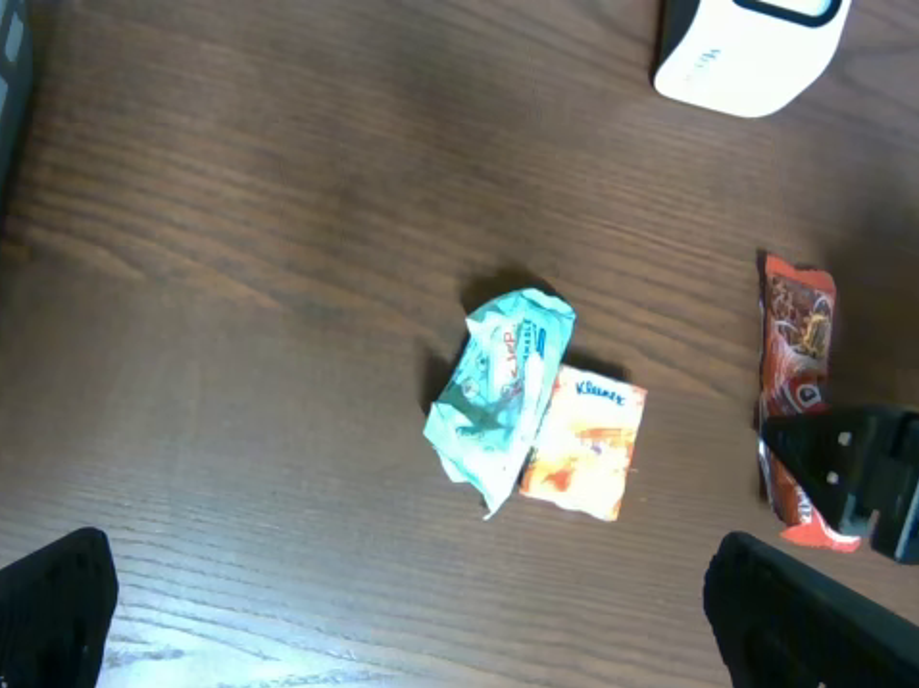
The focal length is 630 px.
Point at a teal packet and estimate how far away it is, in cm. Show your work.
Location: (481, 431)
Endpoints: (460, 482), (535, 291)
Apparent span = √((535 − 460)² + (482 − 291)²) = 205 px
Real span ≈ 10.9 cm
Depth = focal length × real span ÷ apparent span = 630 × 10.9 ÷ 205 = 33.5 cm
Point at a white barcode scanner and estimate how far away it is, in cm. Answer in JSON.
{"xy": [745, 54], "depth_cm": 35.9}
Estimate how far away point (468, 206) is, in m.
0.372
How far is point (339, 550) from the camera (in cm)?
33.6
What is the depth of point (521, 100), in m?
0.387
